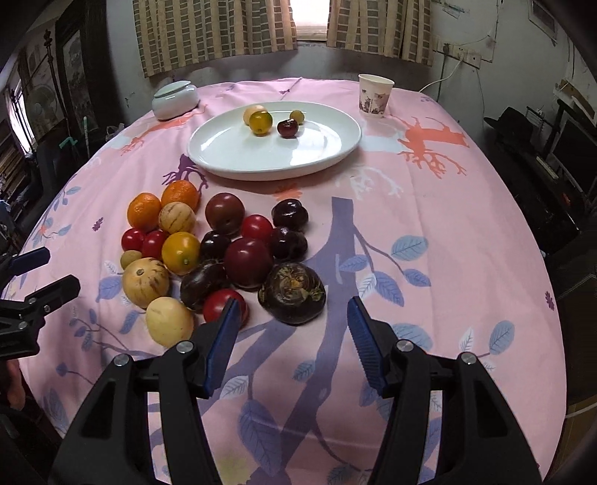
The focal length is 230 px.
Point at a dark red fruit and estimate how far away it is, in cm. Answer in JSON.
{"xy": [247, 260], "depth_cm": 16.6}
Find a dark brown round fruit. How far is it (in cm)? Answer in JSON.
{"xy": [224, 209], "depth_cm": 20.2}
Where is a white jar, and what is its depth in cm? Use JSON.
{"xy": [177, 98], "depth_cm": 44.5}
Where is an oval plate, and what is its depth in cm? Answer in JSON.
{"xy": [224, 147], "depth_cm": 32.1}
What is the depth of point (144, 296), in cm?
15.3
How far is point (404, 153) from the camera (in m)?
0.295
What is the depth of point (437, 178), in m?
0.256
